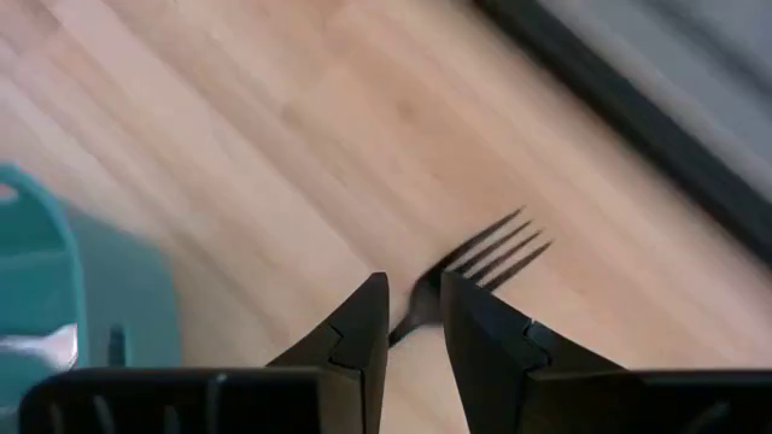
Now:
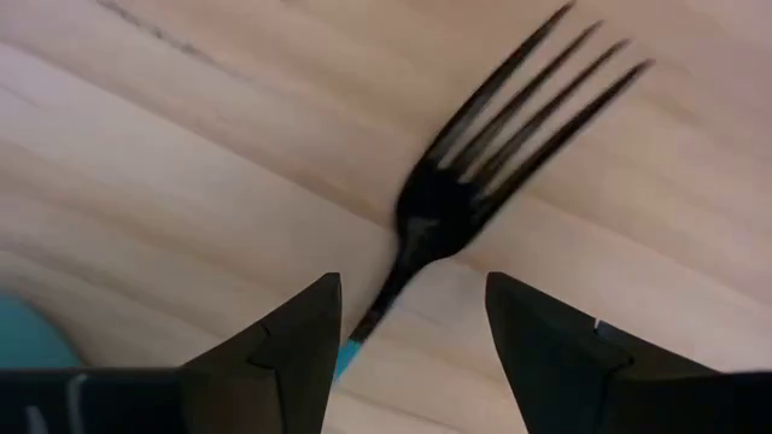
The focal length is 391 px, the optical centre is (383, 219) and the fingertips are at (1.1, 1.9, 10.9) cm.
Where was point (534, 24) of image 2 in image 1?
[502, 214]
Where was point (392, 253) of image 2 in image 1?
[405, 310]
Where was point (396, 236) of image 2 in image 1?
[409, 303]
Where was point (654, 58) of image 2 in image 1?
[555, 243]
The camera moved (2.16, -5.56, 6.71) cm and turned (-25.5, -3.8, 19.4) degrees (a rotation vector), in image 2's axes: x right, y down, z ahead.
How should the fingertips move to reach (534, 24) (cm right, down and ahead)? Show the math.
Same point in image 1: (502, 214)
Lens distortion: small
With the camera's turn undone = (502, 214) rotated by (25.5, 3.8, -19.4) degrees = (507, -27)
Shift in y = -27 - 24 = -51 px
Pixels from centre = -27 - 219 = -246 px
Depth = (focal length * move down - pixels from centre * move ahead) / shift = (391 * (-5.56) - (-246) * 6.71) / (-51) = (-2173.96 - (-1650.66)) / (-51) = -523.3 / (-51) = 10.3 cm
Right of the camera = (x - centre x) * depth / focal length = (534 - 383) * 10.3 / 391 = 4.0 cm
Down from the camera = (y - centre y) * depth / focal length = (24 - 219) * 10.3 / 391 = -5.1 cm
From the fingertips = (right, down, depth) - fingertips = (4.0, -5.1, 10.3) - (1.1, 1.9, 10.9) = (2.9, -7.0, -0.6) cm
Is that point where the fingertips would close? no
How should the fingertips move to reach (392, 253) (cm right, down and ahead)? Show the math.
Same point in image 1: (405, 310)
Lens distortion: small
With the camera's turn undone = (405, 310) rotated by (25.5, 3.8, -19.4) degrees = (431, 119)
Shift in y = 119 - 253 = -134 px
Pixels from centre = 119 - 219 = -100 px
Depth = (focal length * move down - pixels from centre * move ahead) / shift = (391 * (-5.56) - (-100) * 6.71) / (-134) = (-2173.96 - (-671)) / (-134) = -1502.96 / (-134) = 11.2 cm
Right of the camera = (x - centre x) * depth / focal length = (392 - 383) * 11.2 / 391 = 0.3 cm
Down from the camera = (y - centre y) * depth / focal length = (253 - 219) * 11.2 / 391 = 1.0 cm
From the fingertips = (right, down, depth) - fingertips = (0.3, 1.0, 11.2) - (1.1, 1.9, 10.9) = (-0.8, -0.9, 0.3) cm
Is that point where the fingertips would close? maybe
